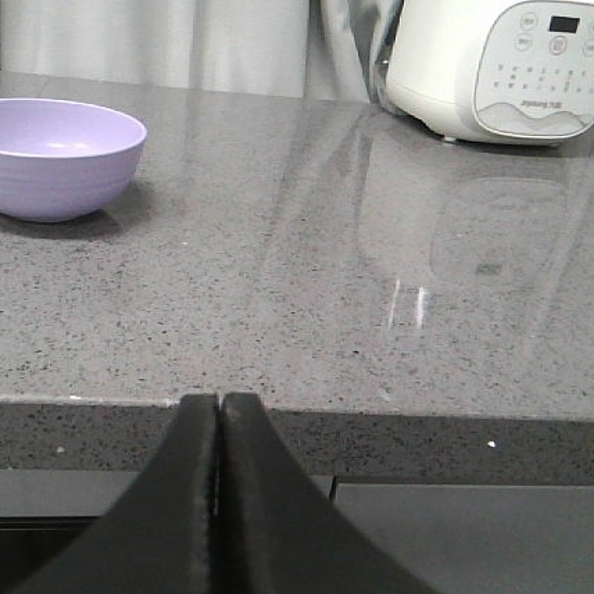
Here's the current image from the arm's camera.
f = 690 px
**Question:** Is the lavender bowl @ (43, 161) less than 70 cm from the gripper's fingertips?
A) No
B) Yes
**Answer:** B

